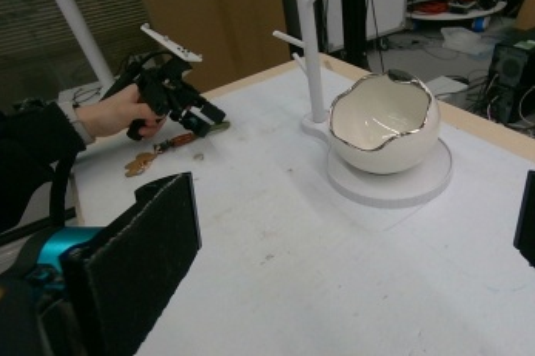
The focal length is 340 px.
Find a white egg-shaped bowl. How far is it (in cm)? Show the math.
Location: (384, 117)
Edge pixels: (330, 121), (438, 121)
Size in the image = 438 - 330 = 108 px
True size ≈ 12.8 cm
Depth = focal length * true size / size in the image = 340 * 12.8 / 108 = 40.3 cm
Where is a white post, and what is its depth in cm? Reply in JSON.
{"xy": [70, 10], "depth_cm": 168.3}
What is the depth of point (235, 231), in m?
0.393
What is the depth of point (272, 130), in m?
0.560
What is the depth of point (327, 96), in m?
0.630
